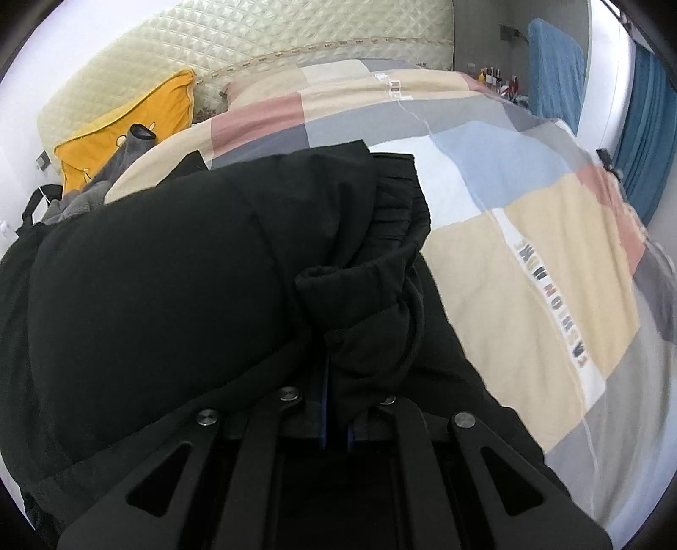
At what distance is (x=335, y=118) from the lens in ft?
1.278

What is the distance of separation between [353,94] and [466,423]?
0.560 m

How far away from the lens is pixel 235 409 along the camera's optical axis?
7.8 cm

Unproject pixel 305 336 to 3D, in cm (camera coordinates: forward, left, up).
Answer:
(9.8, 1.1, -2.2)

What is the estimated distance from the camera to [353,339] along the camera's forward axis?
0.093 meters

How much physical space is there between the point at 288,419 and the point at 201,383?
32 mm

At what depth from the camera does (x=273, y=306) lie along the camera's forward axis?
9.2 cm

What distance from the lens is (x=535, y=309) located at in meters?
0.179

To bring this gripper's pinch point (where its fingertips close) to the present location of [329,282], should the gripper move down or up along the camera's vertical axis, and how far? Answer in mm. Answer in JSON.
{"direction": "up", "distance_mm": 34}

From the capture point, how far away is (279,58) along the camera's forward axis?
59.5 cm

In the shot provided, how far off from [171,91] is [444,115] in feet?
2.374

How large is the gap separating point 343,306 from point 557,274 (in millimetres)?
246

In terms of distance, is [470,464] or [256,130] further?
[256,130]

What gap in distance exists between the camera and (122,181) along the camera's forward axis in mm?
374

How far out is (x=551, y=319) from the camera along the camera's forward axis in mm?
170

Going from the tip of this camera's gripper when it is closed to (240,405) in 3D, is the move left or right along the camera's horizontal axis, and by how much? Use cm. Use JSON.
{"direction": "left", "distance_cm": 3.3}

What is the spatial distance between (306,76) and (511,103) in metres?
0.548

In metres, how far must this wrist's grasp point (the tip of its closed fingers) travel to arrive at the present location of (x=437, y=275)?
0.129

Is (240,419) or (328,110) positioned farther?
(328,110)

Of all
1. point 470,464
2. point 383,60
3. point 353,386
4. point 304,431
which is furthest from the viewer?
point 383,60

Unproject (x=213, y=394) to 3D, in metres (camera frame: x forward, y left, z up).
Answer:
(0.076, 0.041, -0.039)

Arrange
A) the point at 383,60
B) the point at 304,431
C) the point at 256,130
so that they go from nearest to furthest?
the point at 304,431
the point at 256,130
the point at 383,60

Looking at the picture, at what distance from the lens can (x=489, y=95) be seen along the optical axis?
44.5 cm

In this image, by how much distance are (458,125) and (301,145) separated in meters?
0.260

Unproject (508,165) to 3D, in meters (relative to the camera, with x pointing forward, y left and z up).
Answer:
(0.288, -0.250, 0.165)

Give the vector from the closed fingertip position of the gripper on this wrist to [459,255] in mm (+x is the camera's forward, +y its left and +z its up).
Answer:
(93, -117, 57)

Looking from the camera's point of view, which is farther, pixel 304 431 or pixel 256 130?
pixel 256 130
